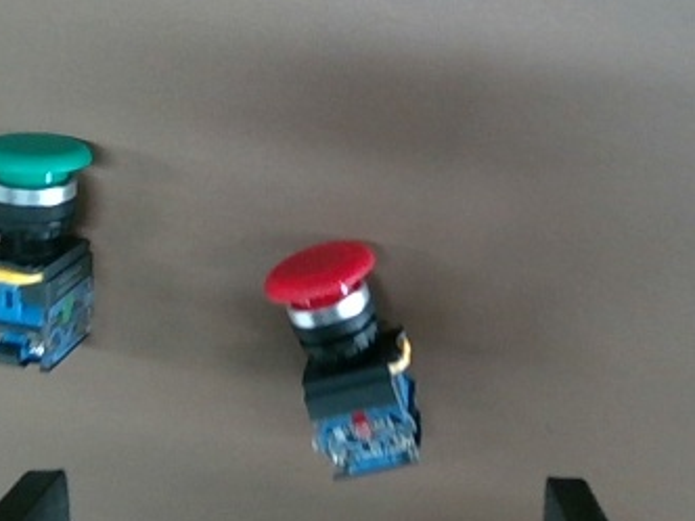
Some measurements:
Q1. Which direction in the camera image, right or left, would you advise sending the gripper so it ends up nearer the green-capped button near (x=19, y=157)?
A1. left

Q2. In the camera view, does sliding the red button near (x=323, y=273) toward the green-capped button near (x=19, y=157) mean moving it right or left?
A2. left

Q3. Reading the picture as a north-up map, is the red button near (x=323, y=273) further south than the green-capped button near (x=19, y=157)?
A3. yes

